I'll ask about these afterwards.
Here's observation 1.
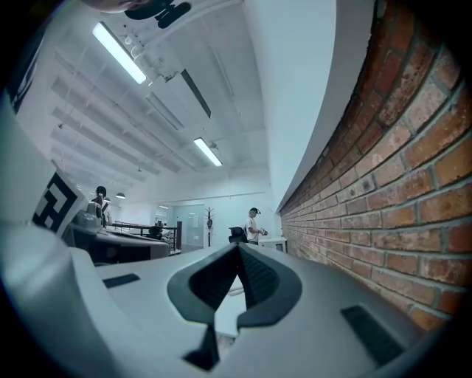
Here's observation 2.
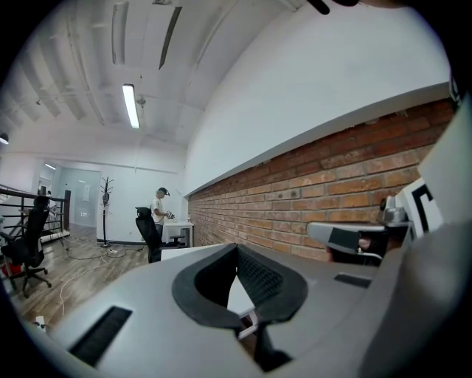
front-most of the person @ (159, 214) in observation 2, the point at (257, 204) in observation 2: the point at (257, 204) in observation 2
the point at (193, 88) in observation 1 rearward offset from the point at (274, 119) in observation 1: 0.21 m
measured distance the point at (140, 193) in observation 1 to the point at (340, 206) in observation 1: 7.49 m
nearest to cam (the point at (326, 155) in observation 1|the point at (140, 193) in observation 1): the point at (326, 155) in observation 1
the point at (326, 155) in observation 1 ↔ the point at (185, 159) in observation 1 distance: 4.18 m
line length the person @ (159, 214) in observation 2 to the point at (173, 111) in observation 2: 2.34 m
